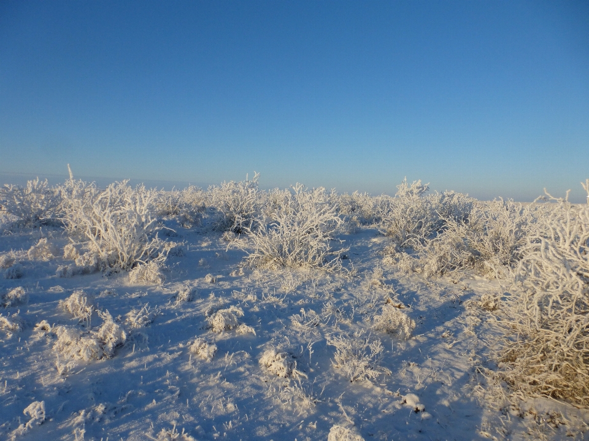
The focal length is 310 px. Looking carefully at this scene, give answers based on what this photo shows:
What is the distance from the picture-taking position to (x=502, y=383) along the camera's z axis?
2.93 m

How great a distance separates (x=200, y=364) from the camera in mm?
3045

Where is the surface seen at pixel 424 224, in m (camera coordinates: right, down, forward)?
(3.69, 0.12, 8.86)

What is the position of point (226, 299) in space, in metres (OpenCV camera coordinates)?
(-0.98, 1.14, 4.48)

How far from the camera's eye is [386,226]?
357 inches

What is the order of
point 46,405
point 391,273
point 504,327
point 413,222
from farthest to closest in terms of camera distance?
point 413,222, point 391,273, point 504,327, point 46,405

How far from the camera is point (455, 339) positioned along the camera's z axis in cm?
383

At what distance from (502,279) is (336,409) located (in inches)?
108

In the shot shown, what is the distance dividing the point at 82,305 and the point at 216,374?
1.95 metres

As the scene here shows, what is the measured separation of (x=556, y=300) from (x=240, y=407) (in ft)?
9.38

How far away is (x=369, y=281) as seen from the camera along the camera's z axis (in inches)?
220

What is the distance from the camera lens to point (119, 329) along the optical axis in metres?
3.18

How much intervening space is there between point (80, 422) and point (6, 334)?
1715mm

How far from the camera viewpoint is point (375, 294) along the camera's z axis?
505cm

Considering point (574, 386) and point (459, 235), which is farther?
point (459, 235)

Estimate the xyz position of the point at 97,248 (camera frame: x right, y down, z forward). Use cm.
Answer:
(-335, 48, 528)

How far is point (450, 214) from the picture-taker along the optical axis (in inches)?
400

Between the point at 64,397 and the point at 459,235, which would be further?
the point at 459,235

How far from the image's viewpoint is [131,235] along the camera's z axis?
538 cm

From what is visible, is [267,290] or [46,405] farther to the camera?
[267,290]

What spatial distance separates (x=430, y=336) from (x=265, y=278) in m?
2.77

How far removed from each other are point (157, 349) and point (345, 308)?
2.49 meters

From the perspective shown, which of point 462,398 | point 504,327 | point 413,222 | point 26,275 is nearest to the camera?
point 462,398
